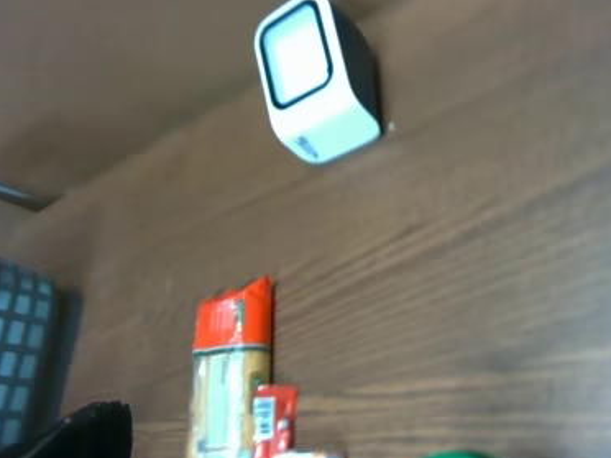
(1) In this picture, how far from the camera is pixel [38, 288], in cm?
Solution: roughly 70.8 cm
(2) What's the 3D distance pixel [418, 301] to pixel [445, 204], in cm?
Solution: roughly 7.8 cm
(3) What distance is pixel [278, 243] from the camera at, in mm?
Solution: roughly 521 mm
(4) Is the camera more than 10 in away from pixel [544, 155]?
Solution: yes
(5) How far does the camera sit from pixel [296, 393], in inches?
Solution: roughly 17.4 in
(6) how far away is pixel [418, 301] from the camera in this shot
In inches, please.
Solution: roughly 15.3 in
